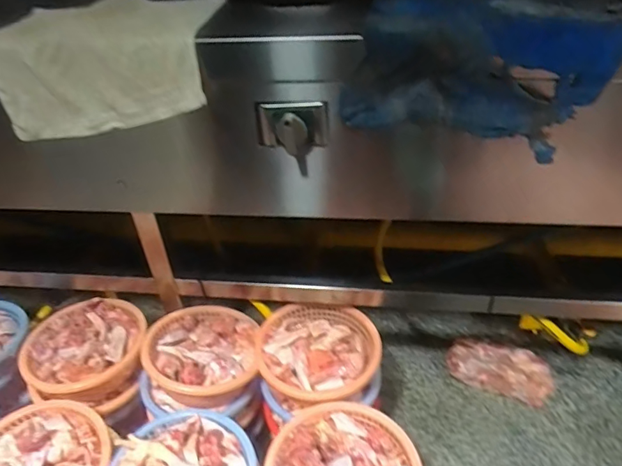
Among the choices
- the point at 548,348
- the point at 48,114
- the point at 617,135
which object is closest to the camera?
the point at 48,114

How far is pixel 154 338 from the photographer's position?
0.84 metres

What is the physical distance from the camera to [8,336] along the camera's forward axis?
2.960 feet

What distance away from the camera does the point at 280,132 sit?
23.80 inches

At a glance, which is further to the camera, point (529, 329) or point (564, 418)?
point (529, 329)

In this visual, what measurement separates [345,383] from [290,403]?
0.14 meters

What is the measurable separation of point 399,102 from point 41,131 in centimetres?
49.2

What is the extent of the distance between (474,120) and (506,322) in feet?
2.30

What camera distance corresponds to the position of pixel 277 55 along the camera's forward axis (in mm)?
611

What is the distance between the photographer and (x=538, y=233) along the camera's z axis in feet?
3.66

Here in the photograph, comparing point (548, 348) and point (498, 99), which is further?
point (548, 348)

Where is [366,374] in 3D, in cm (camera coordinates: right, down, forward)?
(8.8, 22.4, 76.1)

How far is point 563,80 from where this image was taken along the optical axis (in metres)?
0.55

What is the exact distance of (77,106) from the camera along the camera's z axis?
0.64 metres

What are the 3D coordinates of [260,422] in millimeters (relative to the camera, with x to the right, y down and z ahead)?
(-95, 361, 916)

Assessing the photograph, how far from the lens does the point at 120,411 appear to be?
88.5 centimetres

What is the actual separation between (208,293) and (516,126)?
0.58 meters

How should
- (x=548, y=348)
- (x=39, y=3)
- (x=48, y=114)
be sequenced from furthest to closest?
1. (x=548, y=348)
2. (x=39, y=3)
3. (x=48, y=114)

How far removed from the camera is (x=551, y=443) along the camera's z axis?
925 mm

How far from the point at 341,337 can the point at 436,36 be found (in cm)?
49.6

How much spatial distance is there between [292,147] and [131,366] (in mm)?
498

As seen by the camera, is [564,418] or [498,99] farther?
[564,418]

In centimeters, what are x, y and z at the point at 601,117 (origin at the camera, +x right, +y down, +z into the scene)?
(110.2, -43.9, 182.3)
